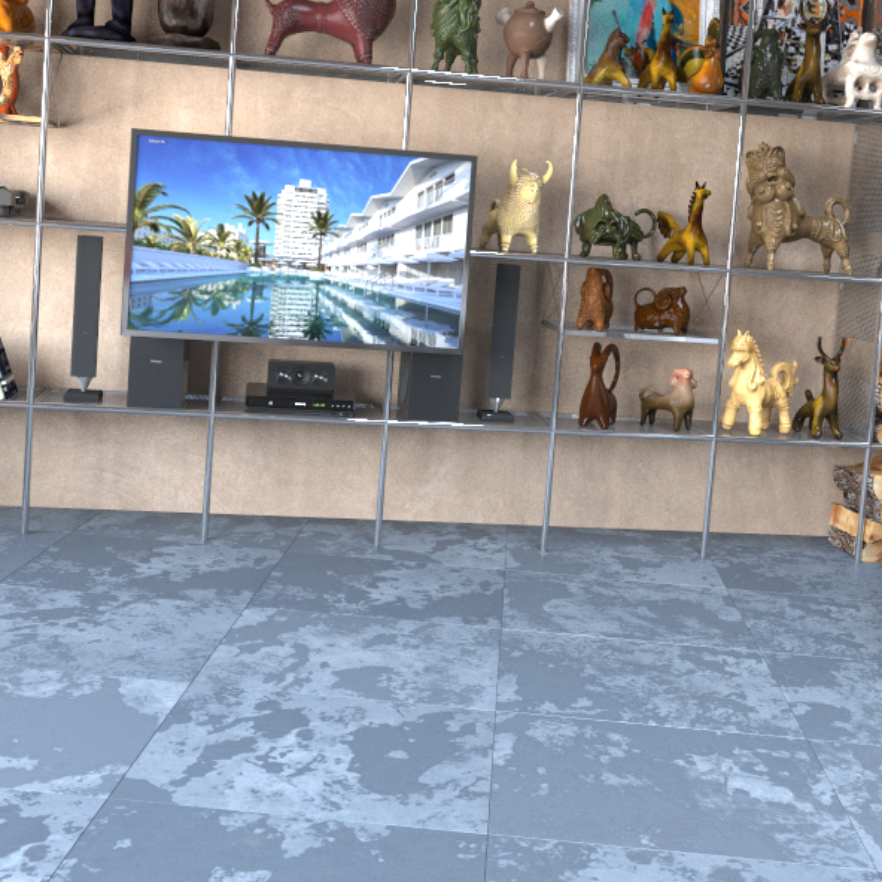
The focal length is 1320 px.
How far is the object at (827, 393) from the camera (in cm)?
468.1
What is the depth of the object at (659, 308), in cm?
456.7
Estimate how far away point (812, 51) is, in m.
4.516
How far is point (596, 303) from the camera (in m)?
4.499
